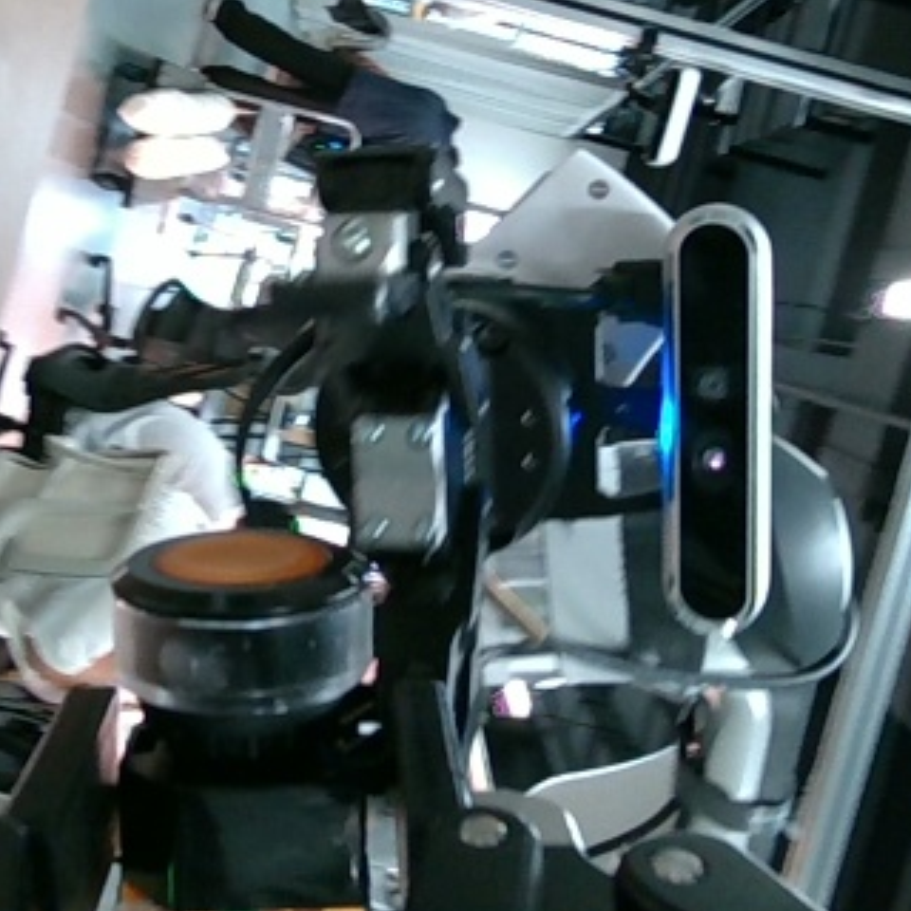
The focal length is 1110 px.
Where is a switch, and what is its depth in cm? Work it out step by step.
Position in the image: (240, 673)
Opposite edges: (115, 623), (371, 623)
Apparent size = 371 - 115 = 256 px
Physical size ≈ 3.6 cm
Depth = focal length × physical size / apparent size = 1110 × 3.6 / 256 = 15.6 cm
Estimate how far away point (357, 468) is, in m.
0.262
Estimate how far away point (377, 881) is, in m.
0.152
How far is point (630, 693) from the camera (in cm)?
35.1
